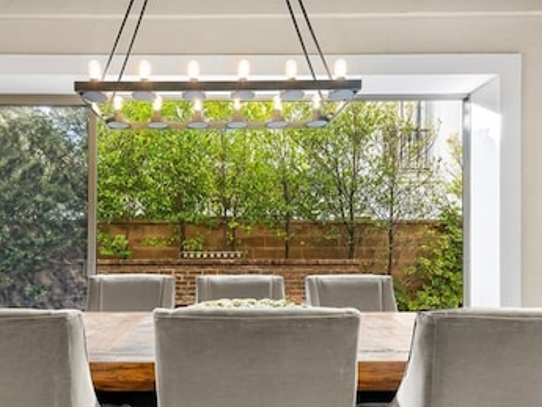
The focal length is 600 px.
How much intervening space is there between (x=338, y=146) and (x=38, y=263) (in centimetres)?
262

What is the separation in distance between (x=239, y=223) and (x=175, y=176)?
2.19 feet

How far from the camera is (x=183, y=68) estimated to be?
13.7 feet

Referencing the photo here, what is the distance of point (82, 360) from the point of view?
153 cm

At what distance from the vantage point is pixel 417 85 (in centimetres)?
454

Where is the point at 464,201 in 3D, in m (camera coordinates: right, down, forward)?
(1.48, 0.00, 4.87)

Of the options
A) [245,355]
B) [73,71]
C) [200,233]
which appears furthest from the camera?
[200,233]

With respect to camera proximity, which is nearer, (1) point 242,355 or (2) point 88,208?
(1) point 242,355

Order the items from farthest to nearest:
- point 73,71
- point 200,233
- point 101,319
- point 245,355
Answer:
point 200,233 → point 73,71 → point 101,319 → point 245,355

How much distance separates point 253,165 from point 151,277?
6.15 ft

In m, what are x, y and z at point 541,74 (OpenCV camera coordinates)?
(1.81, -0.86, 4.37)

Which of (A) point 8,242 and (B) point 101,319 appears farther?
(A) point 8,242

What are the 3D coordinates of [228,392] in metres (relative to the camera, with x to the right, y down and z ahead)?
(-0.11, 0.48, 1.49)

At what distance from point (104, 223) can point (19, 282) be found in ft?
2.65

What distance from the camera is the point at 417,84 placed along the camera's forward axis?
4.50m

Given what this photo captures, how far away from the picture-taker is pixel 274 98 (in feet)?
8.46

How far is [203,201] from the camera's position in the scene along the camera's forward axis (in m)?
5.01

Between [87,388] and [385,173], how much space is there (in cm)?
393

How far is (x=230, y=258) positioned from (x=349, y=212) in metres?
1.06

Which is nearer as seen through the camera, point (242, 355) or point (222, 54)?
point (242, 355)

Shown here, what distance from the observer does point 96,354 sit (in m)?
1.86

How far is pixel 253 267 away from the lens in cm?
493

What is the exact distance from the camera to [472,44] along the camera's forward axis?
14.3 ft
